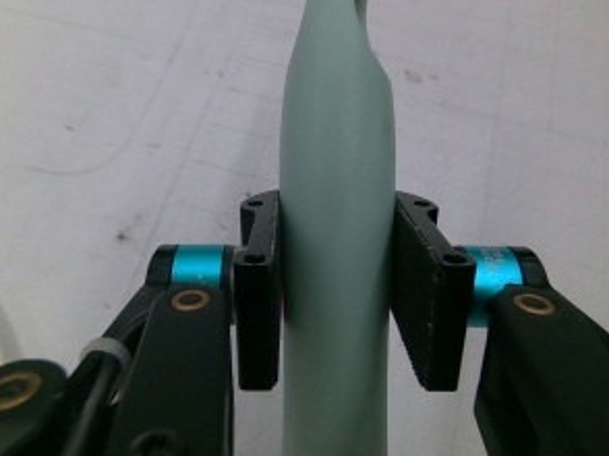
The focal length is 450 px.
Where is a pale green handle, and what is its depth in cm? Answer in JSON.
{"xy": [336, 127], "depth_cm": 8.0}
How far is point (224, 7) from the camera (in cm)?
22.6
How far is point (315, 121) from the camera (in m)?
0.081
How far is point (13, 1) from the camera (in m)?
0.225
